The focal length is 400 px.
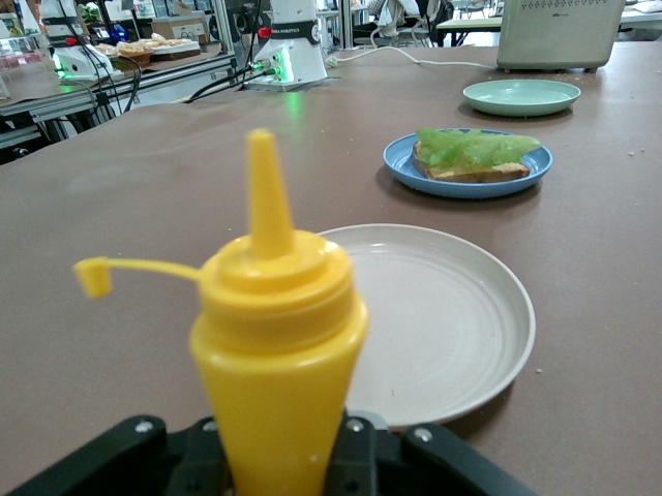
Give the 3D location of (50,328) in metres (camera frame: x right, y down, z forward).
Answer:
(-0.222, 0.062, 0.310)

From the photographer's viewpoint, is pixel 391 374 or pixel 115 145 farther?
pixel 115 145

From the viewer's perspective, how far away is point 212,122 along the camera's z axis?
80.5 centimetres

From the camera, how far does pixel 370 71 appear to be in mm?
1148

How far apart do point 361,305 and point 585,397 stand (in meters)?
0.190

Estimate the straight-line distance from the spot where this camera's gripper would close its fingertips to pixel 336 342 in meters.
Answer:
0.074

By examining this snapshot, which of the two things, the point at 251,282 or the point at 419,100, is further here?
the point at 419,100

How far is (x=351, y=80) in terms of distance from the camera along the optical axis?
106.5cm

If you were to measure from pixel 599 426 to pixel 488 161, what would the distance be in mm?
315

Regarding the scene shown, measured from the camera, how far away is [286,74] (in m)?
1.035

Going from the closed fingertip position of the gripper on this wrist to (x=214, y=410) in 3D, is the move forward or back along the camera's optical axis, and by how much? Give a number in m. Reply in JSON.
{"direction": "back", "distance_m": 0.060}

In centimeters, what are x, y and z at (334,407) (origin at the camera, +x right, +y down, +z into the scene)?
(0.0, 4.1, 10.3)

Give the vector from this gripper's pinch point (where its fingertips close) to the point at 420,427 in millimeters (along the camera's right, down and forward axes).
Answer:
(36, -9, -50)

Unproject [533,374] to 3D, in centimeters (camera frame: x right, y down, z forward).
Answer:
(12.2, 7.6, 24.3)

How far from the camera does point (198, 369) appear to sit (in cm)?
26.5

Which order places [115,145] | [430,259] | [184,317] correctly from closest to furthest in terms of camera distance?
[184,317] → [430,259] → [115,145]

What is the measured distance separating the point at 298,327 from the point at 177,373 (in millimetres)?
203

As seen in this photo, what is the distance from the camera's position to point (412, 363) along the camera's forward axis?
0.822ft

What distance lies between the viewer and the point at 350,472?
0.298 feet

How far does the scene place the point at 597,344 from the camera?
10.19 inches

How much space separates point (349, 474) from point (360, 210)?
1.198 ft

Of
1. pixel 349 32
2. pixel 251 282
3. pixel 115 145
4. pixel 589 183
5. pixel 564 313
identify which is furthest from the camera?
pixel 349 32

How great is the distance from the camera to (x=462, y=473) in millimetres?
95

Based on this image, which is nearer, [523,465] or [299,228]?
[523,465]

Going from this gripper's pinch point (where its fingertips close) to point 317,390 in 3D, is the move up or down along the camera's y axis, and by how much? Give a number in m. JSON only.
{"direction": "up", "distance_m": 0.025}

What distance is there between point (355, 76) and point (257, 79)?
0.882 ft

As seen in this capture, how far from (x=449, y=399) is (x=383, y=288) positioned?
0.109 metres
